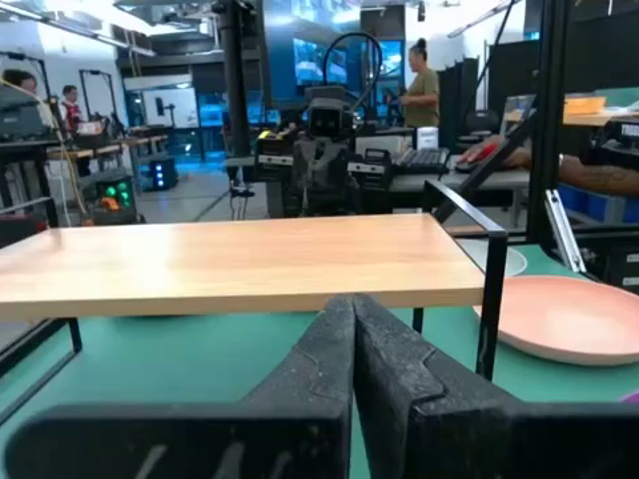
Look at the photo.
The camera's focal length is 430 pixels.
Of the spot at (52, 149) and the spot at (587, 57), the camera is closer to the spot at (587, 57).
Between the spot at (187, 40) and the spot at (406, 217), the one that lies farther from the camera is the spot at (187, 40).
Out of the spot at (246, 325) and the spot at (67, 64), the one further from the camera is the spot at (67, 64).
